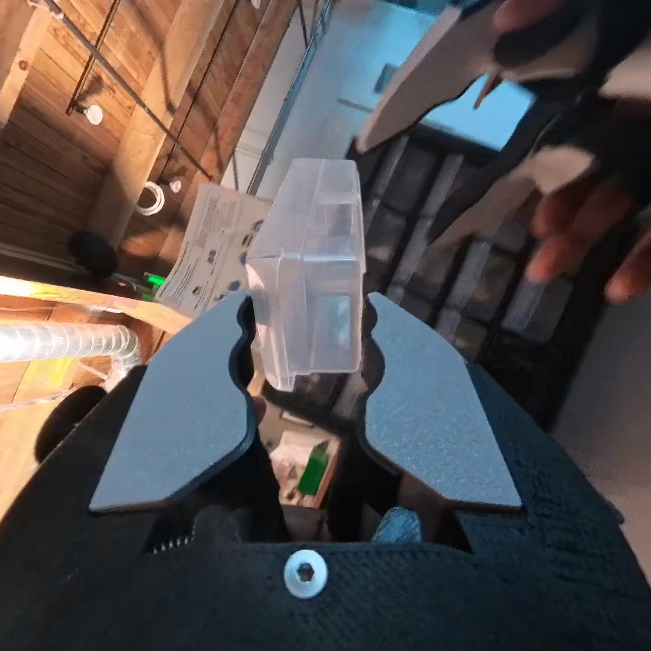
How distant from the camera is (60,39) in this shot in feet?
7.704

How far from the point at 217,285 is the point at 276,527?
570 mm

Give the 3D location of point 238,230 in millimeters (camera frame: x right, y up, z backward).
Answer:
(-180, 197, -737)

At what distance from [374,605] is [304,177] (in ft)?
0.570

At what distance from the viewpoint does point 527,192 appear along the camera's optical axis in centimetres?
18.2

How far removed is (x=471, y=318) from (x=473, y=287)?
2.6cm

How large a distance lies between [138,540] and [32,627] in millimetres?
14

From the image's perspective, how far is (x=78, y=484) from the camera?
0.063m

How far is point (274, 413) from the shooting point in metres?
4.863

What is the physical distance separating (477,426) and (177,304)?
2.528ft

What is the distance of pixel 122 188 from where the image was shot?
3.143 m

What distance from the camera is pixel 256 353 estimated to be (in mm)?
621

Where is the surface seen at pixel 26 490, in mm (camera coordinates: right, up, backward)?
(-53, -29, -62)

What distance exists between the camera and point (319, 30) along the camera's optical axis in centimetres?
482.8

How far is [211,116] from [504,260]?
4902mm

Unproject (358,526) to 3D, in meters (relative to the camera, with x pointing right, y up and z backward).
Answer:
(0.024, -0.153, -0.281)

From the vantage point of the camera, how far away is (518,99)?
4.566 meters

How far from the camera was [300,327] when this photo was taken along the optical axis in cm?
13.0
